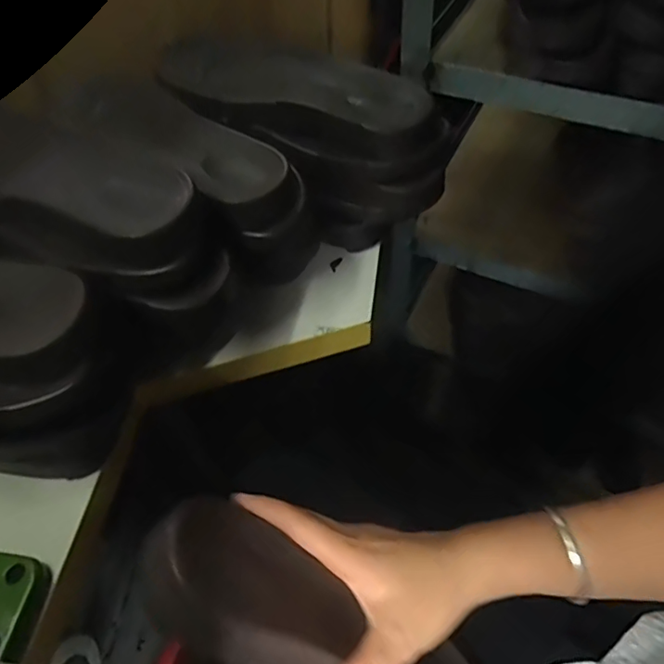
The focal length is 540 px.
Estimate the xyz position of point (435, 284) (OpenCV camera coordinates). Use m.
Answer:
(0.162, -0.075, 0.854)

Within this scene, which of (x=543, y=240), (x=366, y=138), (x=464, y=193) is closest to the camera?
(x=366, y=138)

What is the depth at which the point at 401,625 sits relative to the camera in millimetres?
303

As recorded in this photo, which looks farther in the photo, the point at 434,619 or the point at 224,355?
the point at 224,355

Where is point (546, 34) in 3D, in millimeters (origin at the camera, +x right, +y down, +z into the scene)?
(191, -264, 484)

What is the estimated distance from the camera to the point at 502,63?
0.560 m

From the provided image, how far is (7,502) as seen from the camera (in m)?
0.431

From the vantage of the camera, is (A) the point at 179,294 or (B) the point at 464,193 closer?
(A) the point at 179,294

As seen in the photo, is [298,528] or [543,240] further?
[543,240]

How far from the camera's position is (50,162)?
0.438m

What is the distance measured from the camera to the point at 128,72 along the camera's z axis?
21.57 inches

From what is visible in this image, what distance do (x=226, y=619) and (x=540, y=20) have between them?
1.714 ft

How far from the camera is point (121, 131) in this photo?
1.569 ft

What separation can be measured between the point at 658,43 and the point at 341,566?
19.33 inches

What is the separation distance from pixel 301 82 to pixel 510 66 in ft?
0.691

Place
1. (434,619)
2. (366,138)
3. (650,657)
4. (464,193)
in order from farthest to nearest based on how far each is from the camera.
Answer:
(464,193) → (366,138) → (650,657) → (434,619)

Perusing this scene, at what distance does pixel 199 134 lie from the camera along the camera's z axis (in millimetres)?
486

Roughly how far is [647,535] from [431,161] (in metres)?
0.362

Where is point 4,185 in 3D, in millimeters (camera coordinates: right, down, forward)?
(-253, -113, 419)

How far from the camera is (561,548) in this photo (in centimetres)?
33.8

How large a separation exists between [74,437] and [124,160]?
22.4 cm

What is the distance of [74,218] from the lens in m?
0.394

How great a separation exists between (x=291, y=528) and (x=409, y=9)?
17.94 inches
